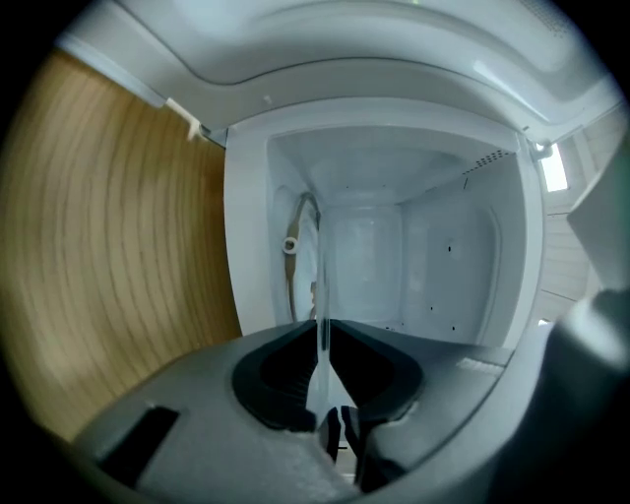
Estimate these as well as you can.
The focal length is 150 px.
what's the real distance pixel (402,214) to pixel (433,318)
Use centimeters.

Approx. 21.8 cm.

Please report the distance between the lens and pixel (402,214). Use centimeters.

Approx. 29.6 cm.

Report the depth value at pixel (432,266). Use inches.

Approx. 8.2 in.

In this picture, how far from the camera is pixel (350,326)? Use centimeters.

Approx. 8.6 cm.

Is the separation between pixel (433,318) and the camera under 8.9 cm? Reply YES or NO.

NO.

